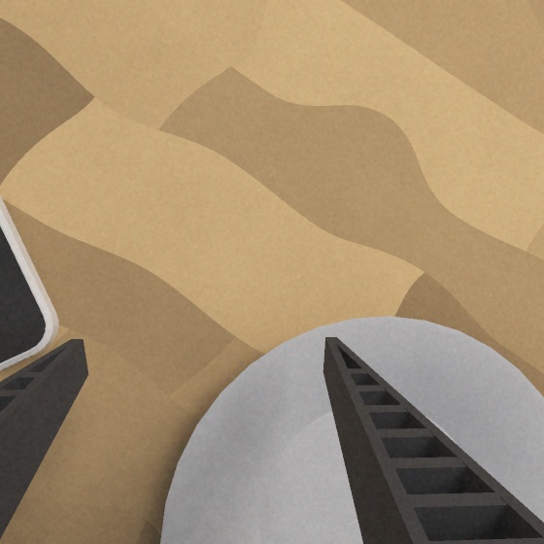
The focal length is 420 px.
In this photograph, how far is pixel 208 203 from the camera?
0.536 ft

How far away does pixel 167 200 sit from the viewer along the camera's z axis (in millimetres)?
162

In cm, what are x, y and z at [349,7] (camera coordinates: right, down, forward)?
(3.2, -10.9, 17.2)

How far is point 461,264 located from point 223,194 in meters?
0.101

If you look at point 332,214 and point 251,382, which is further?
point 332,214

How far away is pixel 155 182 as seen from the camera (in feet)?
0.530

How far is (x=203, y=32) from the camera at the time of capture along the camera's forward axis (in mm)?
166

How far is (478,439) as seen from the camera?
163 mm

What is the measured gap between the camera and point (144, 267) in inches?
6.29

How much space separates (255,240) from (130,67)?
0.270 ft

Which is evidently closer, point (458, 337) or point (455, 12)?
point (458, 337)

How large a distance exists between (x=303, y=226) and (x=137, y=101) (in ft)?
0.264

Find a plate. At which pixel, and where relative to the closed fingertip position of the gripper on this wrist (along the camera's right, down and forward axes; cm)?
(292, 448), offset (2.7, 4.3, 3.9)

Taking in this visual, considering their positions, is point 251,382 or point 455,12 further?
point 455,12

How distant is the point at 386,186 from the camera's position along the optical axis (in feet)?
0.562

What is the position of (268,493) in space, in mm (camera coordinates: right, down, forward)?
(-1, 83, 157)

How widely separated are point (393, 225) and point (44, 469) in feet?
0.531

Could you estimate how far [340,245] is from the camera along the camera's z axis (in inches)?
6.62
